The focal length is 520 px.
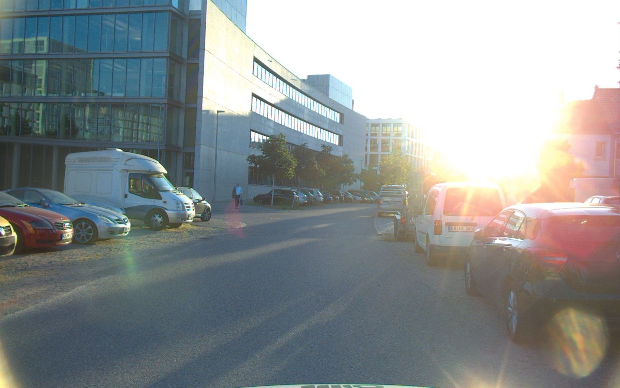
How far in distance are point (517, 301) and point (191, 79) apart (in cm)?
4042

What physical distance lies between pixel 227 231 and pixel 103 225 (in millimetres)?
7023

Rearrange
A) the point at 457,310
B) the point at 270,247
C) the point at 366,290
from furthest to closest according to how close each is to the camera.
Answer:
the point at 270,247
the point at 366,290
the point at 457,310

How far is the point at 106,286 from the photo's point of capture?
8.38m

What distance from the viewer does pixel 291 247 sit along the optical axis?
15.3 m

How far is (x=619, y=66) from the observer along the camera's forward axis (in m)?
19.5

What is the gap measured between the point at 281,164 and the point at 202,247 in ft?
89.1

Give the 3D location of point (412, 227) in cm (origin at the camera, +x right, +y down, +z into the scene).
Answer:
(314, 113, 1677)

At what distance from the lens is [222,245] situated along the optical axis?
15189 millimetres

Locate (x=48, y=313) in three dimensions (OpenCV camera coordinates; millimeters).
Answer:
(-3302, 1448, 6460)

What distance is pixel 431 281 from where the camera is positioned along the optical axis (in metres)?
9.66

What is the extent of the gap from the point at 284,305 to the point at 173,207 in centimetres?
1207

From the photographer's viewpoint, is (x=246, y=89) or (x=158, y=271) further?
(x=246, y=89)

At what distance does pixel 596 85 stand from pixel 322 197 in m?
26.0

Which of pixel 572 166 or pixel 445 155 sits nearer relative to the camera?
pixel 572 166

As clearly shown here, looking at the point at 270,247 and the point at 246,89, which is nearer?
the point at 270,247

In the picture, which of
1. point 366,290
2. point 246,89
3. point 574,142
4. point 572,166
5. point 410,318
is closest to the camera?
point 410,318

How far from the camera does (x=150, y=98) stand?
41.3 meters

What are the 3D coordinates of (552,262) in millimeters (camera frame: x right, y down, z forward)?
(2340, 670, 5151)

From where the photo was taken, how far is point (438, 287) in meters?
9.01

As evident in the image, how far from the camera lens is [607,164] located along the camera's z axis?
113ft

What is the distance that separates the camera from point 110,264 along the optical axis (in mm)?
10799

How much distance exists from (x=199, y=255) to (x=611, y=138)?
31.6 m
